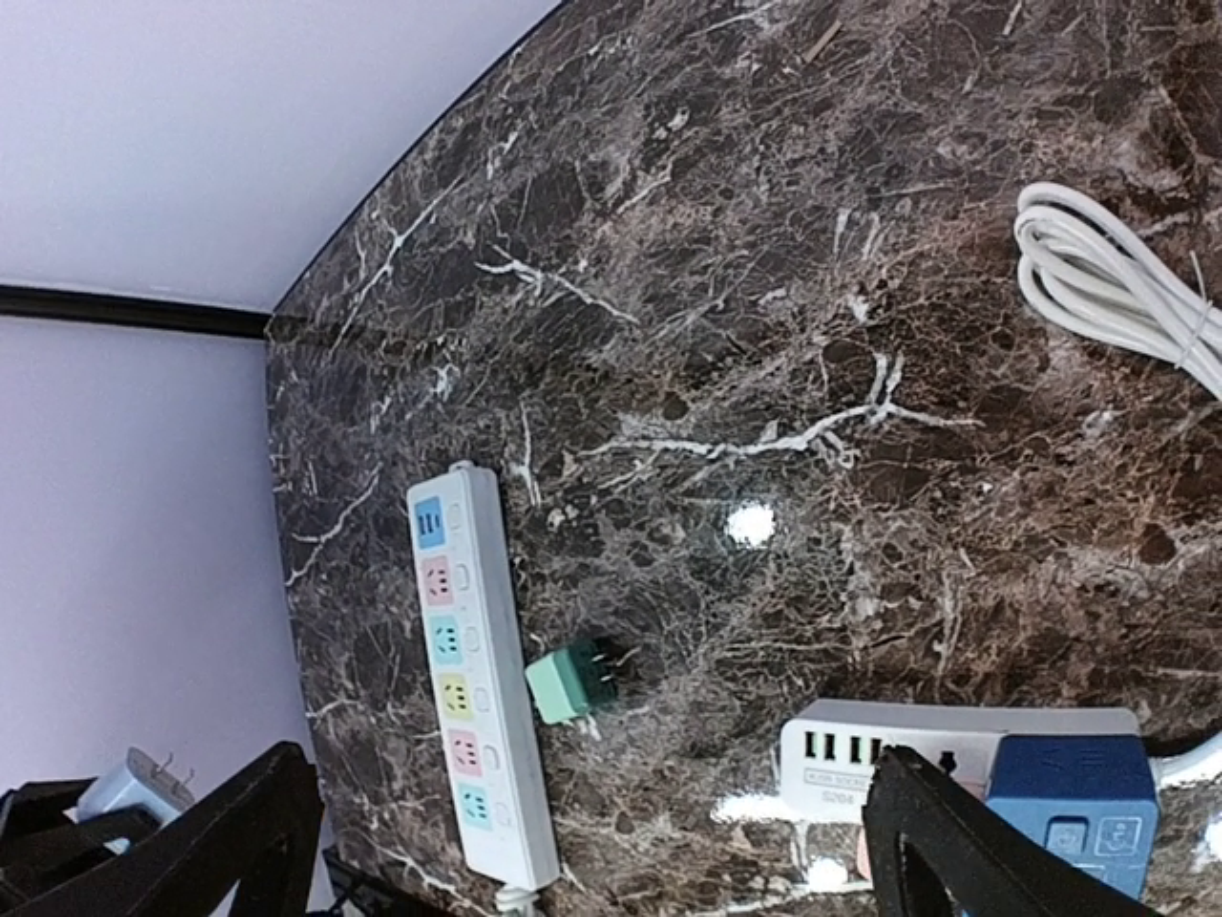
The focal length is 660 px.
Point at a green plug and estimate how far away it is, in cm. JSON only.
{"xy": [569, 682], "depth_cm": 36.4}
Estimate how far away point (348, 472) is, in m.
0.61
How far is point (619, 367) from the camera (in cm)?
38.0
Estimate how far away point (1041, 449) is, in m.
0.23
